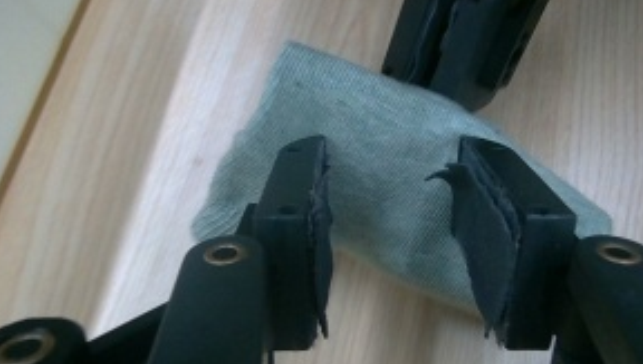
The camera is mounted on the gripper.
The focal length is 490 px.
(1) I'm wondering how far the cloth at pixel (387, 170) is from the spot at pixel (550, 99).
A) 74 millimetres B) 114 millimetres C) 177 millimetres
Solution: A) 74 millimetres
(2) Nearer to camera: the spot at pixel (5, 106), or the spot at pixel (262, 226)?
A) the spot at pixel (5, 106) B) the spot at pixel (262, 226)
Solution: B) the spot at pixel (262, 226)
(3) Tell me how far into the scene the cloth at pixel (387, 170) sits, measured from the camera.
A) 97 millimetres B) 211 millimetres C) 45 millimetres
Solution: A) 97 millimetres
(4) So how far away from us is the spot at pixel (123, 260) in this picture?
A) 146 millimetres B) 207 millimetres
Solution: A) 146 millimetres
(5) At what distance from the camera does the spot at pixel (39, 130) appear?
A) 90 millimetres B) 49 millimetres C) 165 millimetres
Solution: C) 165 millimetres
